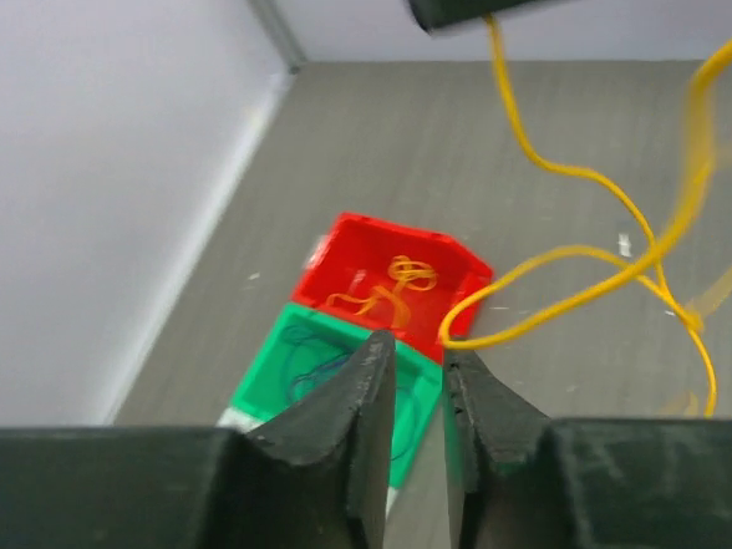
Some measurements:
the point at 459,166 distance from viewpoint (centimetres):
68.8
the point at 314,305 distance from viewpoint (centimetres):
58.5
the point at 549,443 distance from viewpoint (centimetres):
3.9
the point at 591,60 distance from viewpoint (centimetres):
69.4
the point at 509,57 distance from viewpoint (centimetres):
75.1
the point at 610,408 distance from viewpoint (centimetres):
48.4
